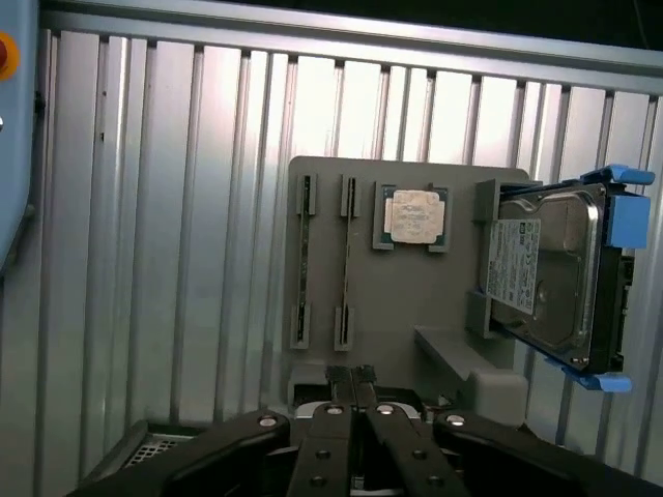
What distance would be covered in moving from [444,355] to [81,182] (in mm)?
329

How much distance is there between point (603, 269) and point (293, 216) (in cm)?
22.5

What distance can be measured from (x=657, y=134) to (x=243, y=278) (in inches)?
15.29

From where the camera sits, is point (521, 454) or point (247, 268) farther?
point (247, 268)

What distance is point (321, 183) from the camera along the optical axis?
0.346 m

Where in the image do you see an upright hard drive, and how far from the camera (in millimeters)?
[555, 273], 237 millimeters

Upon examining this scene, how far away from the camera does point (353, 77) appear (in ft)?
1.144

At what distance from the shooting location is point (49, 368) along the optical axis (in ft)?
1.167

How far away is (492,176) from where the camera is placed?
1.151ft

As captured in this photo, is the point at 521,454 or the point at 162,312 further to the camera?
the point at 162,312

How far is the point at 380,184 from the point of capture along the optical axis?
33.7 centimetres

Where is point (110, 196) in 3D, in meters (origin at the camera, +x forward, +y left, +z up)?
(0.349, 0.189, 0.049)

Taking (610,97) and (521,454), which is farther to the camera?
(610,97)

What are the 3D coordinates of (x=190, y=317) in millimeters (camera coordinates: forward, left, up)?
(357, 123, -56)

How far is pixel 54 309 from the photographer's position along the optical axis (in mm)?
353

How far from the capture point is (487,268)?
332 mm

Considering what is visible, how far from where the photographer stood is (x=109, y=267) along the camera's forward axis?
0.352 meters

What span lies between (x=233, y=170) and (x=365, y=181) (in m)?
0.114
